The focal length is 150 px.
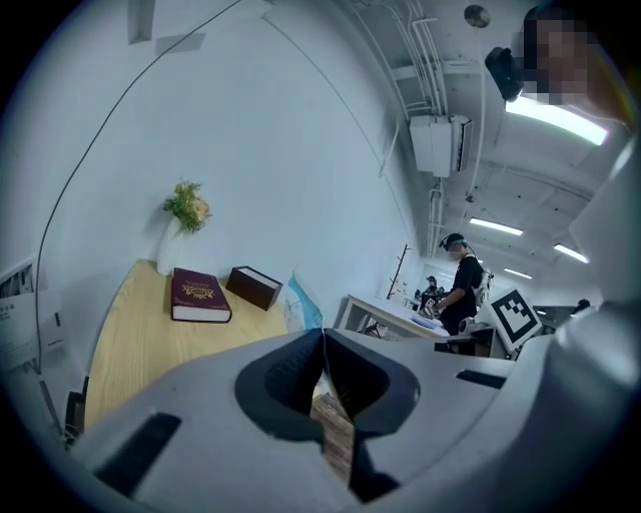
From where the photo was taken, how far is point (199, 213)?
41.7cm

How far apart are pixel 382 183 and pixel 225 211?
61.04 inches

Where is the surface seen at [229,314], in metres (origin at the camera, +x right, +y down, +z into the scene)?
(-0.250, 0.161, 0.366)

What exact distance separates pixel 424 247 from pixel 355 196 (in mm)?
4527

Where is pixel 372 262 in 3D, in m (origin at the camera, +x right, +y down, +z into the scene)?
(0.619, 0.075, 1.763)

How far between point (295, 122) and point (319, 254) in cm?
82.0

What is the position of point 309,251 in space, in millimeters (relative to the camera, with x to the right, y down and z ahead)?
(-69, -25, 971)

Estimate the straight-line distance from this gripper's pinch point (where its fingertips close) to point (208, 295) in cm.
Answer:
42.3

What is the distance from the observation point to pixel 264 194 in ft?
2.149

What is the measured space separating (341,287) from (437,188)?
2.513m

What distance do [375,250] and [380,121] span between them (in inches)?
56.48

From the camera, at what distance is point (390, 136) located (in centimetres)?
140.3

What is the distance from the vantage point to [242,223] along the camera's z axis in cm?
61.8

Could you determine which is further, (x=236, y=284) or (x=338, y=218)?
(x=338, y=218)

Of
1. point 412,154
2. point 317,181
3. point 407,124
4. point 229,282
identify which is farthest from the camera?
point 412,154

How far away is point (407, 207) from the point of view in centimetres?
238.6

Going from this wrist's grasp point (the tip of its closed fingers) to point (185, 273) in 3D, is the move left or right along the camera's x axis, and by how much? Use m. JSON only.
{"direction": "left", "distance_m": 0.445}

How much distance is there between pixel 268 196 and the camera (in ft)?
2.210

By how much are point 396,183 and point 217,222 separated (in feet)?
6.802

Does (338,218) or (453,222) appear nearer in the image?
(338,218)

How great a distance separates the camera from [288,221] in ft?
2.609

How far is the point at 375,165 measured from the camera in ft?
4.289

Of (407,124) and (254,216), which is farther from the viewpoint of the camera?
(407,124)

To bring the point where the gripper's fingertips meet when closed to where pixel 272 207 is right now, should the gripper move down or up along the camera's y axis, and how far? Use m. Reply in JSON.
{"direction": "up", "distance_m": 0.289}

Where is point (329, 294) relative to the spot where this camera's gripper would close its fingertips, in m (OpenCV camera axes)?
(0.064, 0.273, 1.152)

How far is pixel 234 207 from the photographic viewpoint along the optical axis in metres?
0.572

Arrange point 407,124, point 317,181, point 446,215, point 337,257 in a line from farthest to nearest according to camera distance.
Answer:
point 446,215 > point 407,124 > point 337,257 > point 317,181
